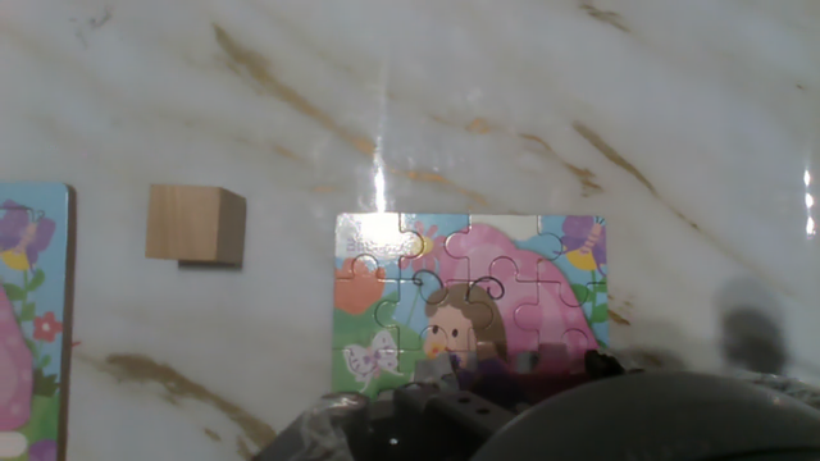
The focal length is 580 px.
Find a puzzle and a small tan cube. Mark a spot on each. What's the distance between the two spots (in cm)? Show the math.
Puzzle: pixel (459, 283), depth ≈ 25.6 cm
Small tan cube: pixel (195, 211), depth ≈ 23.5 cm
Offset in the image plane ≈ 11.2 cm
Depth offset = 25.6 - 23.5 = 2.1 cm
Total distance = √(offset in the image plane² + depth offset²) = √(11.2² + 2.1²) = 11.4 cm
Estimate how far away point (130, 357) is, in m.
0.260
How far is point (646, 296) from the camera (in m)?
0.256
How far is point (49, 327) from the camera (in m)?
0.258
